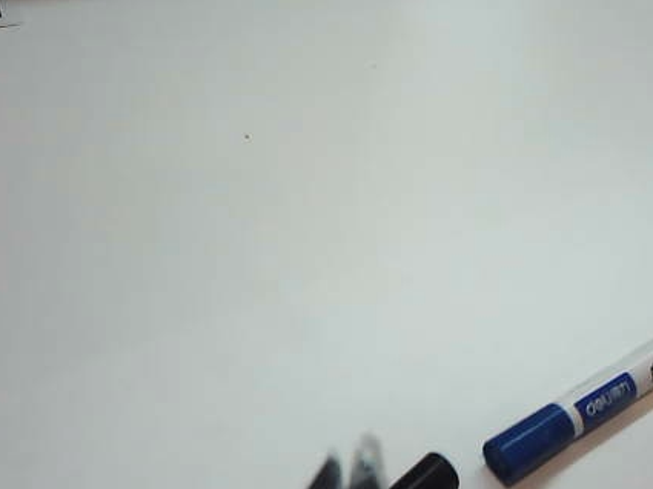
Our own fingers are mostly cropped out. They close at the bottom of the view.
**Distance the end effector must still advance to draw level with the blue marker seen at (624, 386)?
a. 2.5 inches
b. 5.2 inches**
b

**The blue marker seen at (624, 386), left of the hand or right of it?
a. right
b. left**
a

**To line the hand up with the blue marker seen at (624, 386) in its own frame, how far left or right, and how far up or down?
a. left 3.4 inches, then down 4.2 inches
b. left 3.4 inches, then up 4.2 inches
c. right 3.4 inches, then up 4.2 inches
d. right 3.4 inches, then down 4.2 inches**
d

